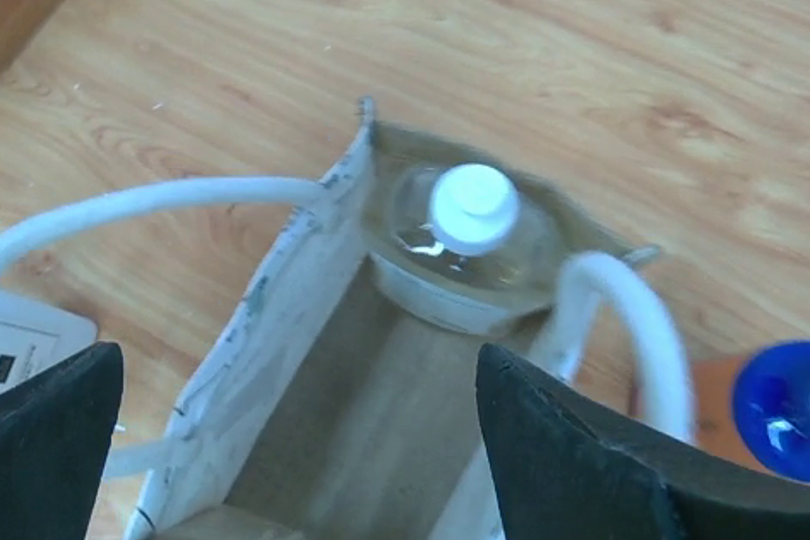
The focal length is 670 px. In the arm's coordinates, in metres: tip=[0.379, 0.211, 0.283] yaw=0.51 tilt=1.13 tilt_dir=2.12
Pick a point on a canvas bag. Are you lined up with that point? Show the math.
Canvas bag: at (252, 319)
Where the gripper would land, going straight down: (356, 416)
Gap right in the image ≈ -0.036 m
Gap up in the image ≈ 0.034 m
Image right, in the arm's axes = (cos(yaw), sin(yaw)) = (cos(0.51), sin(0.51)) = (0.873, 0.488)
Image up, in the arm's axes = (-sin(yaw), cos(yaw)) = (-0.488, 0.873)
Move = gap right × image right + gap up × image up = -0.036 × (0.873, 0.488) + 0.034 × (-0.488, 0.873) = (-0.048, 0.012) m
New position = tip + move = (0.379, 0.211) + (-0.048, 0.012) = (0.331, 0.223) m
Distance to move = √((-0.048)² + 0.012²) = 0.049 m
Lined up (within 0.02 m)? 0.049 ≥ 0.02, so no
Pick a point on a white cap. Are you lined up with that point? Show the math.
White cap: at (475, 215)
Where the gripper would land, going straight down: (356, 416)
Gap right in the image ≈ 0.051 m
Gap up in the image ≈ 0.058 m
Image right, in the arm's axes = (cos(yaw), sin(yaw)) = (cos(0.51), sin(0.51)) = (0.873, 0.488)
Image up, in the arm's axes = (-sin(yaw), cos(yaw)) = (-0.488, 0.873)
Move = gap right × image right + gap up × image up = 0.051 × (0.873, 0.488) + 0.058 × (-0.488, 0.873) = (0.016, 0.076) m
New position = tip + move = (0.379, 0.211) + (0.016, 0.076) = (0.395, 0.287) m
Distance to move = √(0.016² + 0.076²) = 0.078 m
Lined up (within 0.02 m)? 0.078 ≥ 0.02, so no
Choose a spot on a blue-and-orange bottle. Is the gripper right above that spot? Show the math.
Blue-and-orange bottle: at (792, 407)
Where the gripper would land, going straight down: (356, 416)
Gap right in the image ≈ 0.171 m
Gap up in the image ≈ -0.005 m
Image right, in the arm's axes = (cos(yaw), sin(yaw)) = (cos(0.51), sin(0.51)) = (0.873, 0.488)
Image up, in the arm's axes = (-sin(yaw), cos(yaw)) = (-0.488, 0.873)
Move = gap right × image right + gap up × image up = 0.171 × (0.873, 0.488) + (-0.005) × (-0.488, 0.873) = (0.152, 0.079) m
New position = tip + move = (0.379, 0.211) + (0.152, 0.079) = (0.531, 0.290) m
Distance to move = √(0.152² + 0.079²) = 0.171 m
Lined up (within 0.02 m)? 0.171 ≥ 0.02, so no
